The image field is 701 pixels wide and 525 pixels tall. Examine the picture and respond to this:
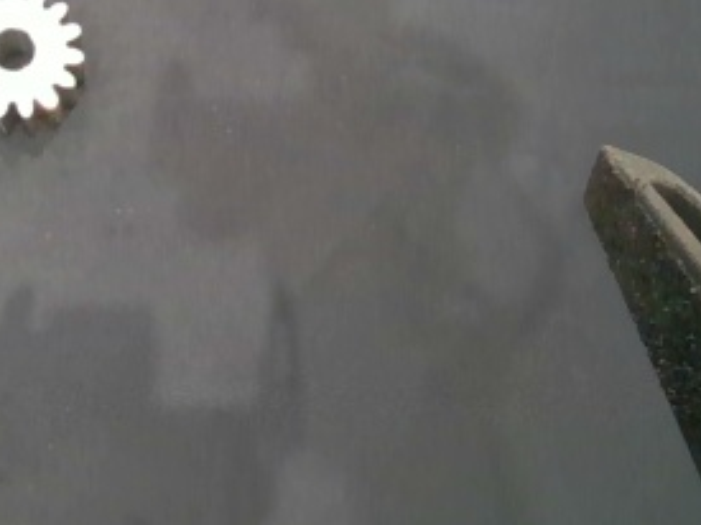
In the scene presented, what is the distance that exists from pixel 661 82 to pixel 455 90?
0.094m

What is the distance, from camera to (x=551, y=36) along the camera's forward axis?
368 millimetres

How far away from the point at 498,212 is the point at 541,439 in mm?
94

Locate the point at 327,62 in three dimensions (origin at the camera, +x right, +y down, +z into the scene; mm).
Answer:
(-10, -82, 340)

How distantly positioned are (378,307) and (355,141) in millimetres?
68

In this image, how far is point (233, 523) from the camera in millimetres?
324

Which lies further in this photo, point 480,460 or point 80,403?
point 480,460

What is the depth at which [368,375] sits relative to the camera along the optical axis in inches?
13.42

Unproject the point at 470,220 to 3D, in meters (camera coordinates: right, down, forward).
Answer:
(0.047, -0.018, 0.355)

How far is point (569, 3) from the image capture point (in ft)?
1.218

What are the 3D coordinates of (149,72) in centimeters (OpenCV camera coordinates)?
(-8.0, -7.6, 31.9)

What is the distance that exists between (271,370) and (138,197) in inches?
3.39

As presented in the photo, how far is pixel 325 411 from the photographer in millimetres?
335

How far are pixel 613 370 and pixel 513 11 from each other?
157 millimetres

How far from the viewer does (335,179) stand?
339 mm

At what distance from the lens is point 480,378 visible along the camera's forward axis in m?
0.354

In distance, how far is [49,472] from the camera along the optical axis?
30.4 centimetres

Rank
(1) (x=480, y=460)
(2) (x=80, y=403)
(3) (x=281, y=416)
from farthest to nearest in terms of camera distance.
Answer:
(1) (x=480, y=460)
(3) (x=281, y=416)
(2) (x=80, y=403)

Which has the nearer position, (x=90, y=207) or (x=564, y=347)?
(x=90, y=207)

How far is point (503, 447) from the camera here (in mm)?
356

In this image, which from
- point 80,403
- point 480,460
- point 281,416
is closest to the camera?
point 80,403

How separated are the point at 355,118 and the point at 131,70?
3.68 inches
